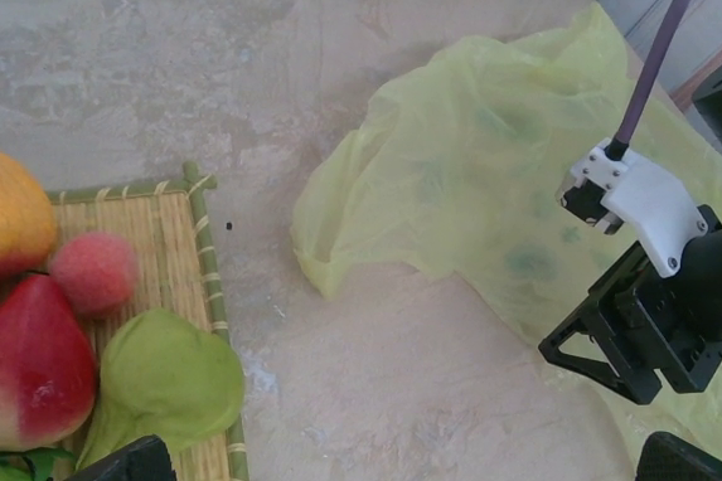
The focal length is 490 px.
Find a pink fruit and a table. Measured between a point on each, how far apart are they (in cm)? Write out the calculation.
Pink fruit: at (95, 271), depth ≈ 23.5 cm
Table: at (416, 445), depth ≈ 30.1 cm
Difference across the image ≈ 18.9 cm
Depth difference = 30.1 - 23.5 = 6.6 cm
Total distance = √(difference across the image² + depth difference²) = √(18.9² + 6.6²) = 20.0 cm
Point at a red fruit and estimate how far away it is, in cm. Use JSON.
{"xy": [38, 369], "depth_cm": 19.4}
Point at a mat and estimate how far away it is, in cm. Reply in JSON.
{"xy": [140, 231], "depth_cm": 28.3}
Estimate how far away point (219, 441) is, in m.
0.252
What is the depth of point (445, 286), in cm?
35.8
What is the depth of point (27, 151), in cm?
29.2
